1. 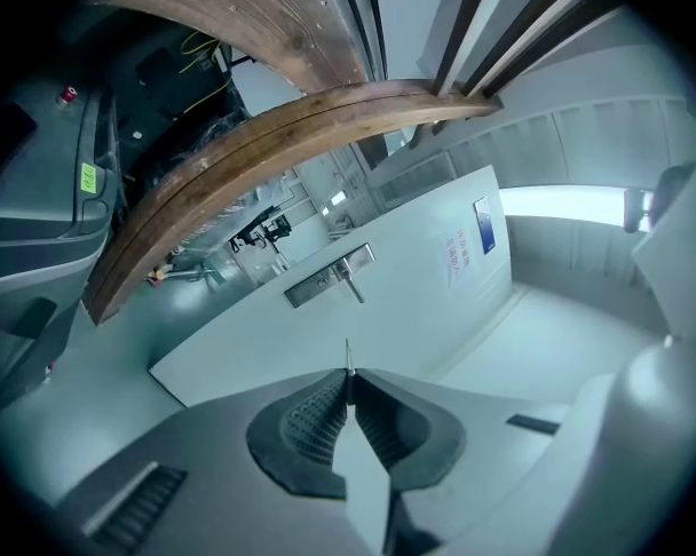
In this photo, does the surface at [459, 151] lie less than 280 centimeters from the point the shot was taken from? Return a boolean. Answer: True
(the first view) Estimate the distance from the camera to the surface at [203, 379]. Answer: 55.2 centimeters
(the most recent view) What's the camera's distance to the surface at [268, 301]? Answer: 56.6 centimeters
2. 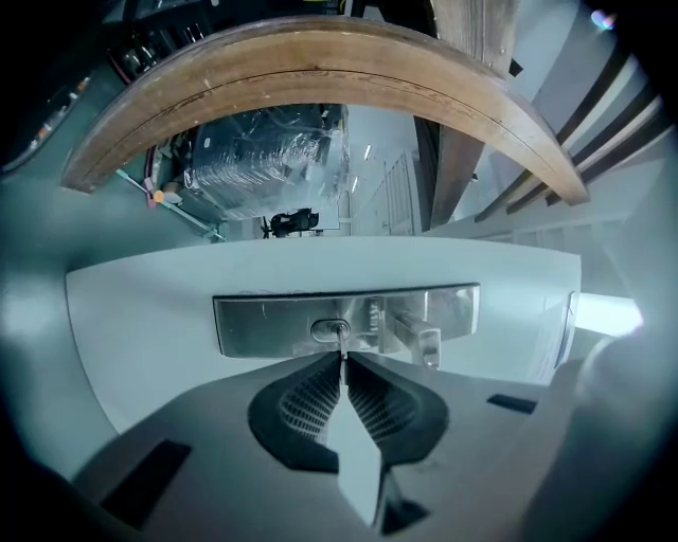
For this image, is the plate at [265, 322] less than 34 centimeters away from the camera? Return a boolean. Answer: True
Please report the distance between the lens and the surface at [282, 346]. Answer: 15.7 centimeters
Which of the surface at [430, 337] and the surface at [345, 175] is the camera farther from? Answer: The surface at [345, 175]
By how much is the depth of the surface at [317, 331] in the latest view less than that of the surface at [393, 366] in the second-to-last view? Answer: 62.7 centimeters
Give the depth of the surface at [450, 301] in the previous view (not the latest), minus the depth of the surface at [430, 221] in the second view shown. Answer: -97.5 centimeters
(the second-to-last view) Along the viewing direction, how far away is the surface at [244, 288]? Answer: 217.6 centimeters
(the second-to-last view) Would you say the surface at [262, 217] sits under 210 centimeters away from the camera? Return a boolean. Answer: False
